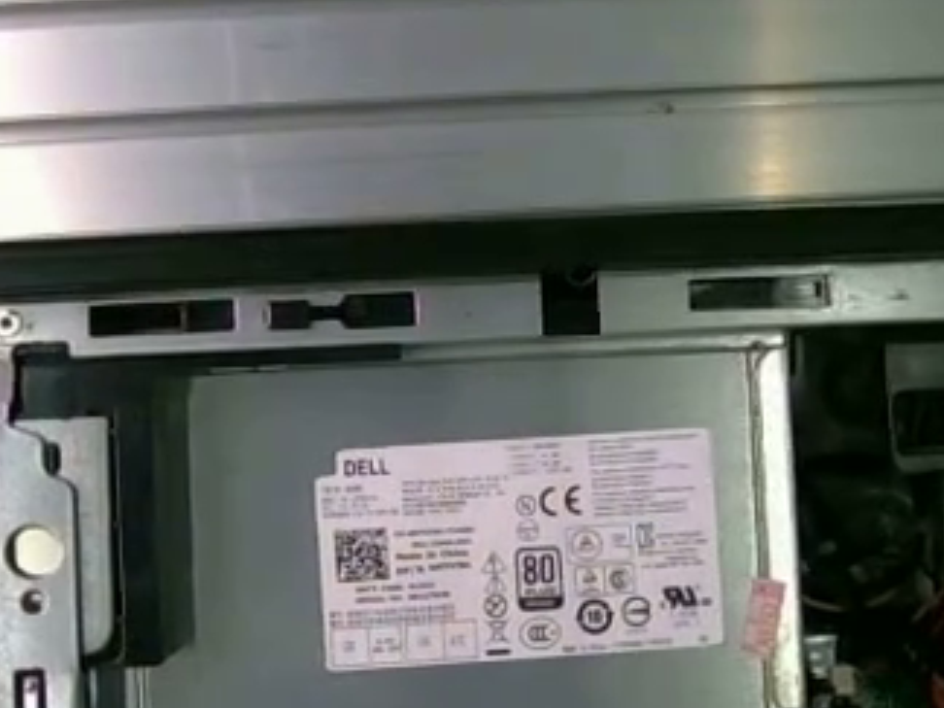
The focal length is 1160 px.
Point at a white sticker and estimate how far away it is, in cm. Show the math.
Location: (482, 555)
Edge pixels: (321, 562), (713, 536)
Apparent size = sqrt((713 - 321)^2 + (562 - 536)^2) = 393 px
Actual size: about 7.6 cm
Distance = focal length * actual size / apparent size = 1160 * 7.6 / 393 = 22.4 cm
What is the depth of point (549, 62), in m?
0.386
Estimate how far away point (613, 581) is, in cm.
22.2
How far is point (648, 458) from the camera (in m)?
0.223
